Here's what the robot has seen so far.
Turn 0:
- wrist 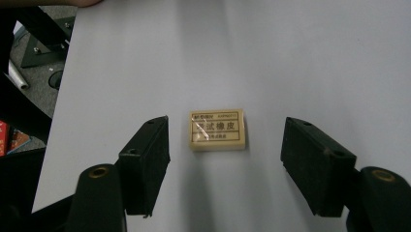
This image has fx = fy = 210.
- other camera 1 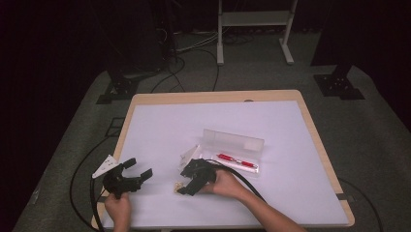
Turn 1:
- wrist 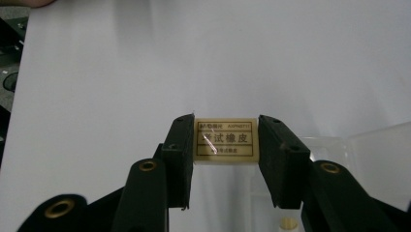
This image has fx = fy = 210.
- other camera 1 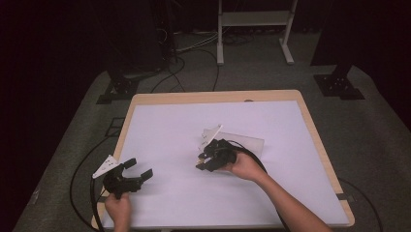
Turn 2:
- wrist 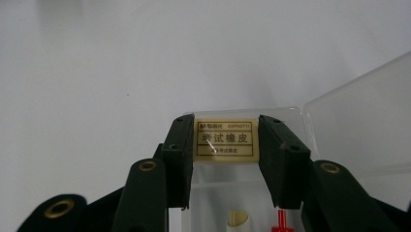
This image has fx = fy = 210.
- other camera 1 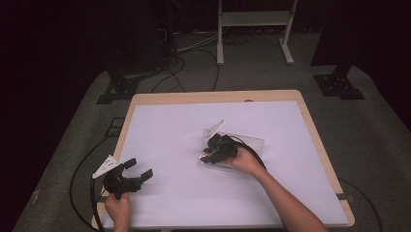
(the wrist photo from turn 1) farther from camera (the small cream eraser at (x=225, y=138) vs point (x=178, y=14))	Point (x=178, y=14)
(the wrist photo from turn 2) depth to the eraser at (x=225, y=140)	8.6 centimetres
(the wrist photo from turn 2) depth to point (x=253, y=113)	14.8 centimetres
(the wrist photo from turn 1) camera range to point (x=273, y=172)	7.5 centimetres
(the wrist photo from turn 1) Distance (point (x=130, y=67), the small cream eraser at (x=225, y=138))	15.6 centimetres
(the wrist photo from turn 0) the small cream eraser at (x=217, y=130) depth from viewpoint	12.2 centimetres
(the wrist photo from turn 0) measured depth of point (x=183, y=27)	17.4 centimetres
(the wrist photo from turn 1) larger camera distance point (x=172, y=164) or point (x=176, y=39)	Point (x=176, y=39)
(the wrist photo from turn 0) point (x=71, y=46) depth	17.8 centimetres
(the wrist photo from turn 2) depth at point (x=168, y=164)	6.9 centimetres
